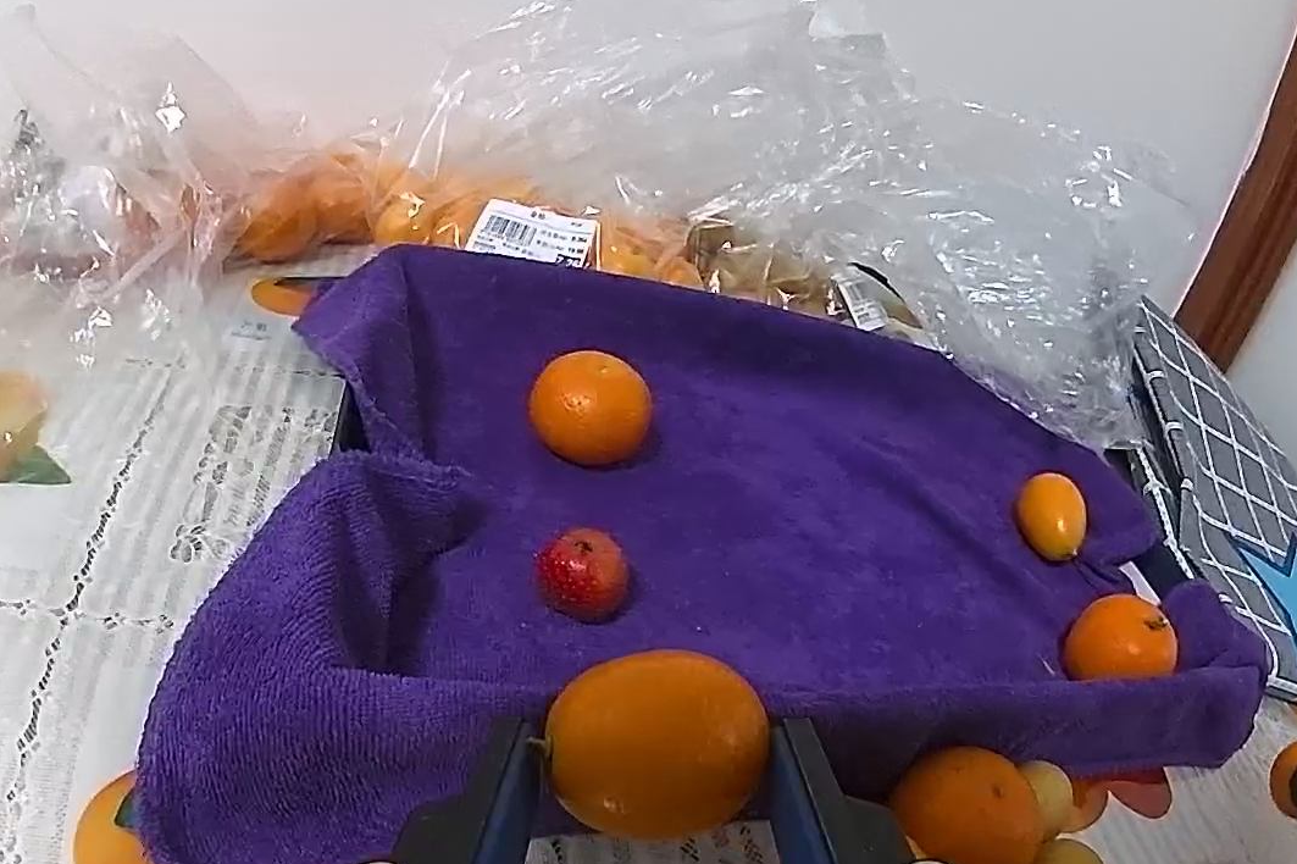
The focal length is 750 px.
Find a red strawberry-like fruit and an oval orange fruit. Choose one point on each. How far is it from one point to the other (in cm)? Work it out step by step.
Red strawberry-like fruit: at (585, 574), depth: about 18.6 cm
Oval orange fruit: at (658, 775), depth: about 10.8 cm
Difference across the image: about 3.2 cm
Depth difference = 18.6 - 10.8 = 7.8 cm
Straight-line distance = sqrt(difference across the image^2 + depth difference^2) = sqrt(3.2^2 + 7.8^2) = 8.4 cm
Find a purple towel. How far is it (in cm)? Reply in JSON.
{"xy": [786, 482], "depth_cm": 27.3}
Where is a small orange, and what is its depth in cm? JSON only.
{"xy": [1121, 637], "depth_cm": 21.6}
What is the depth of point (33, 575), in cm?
15.1
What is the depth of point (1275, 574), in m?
0.342
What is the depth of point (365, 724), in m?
0.123
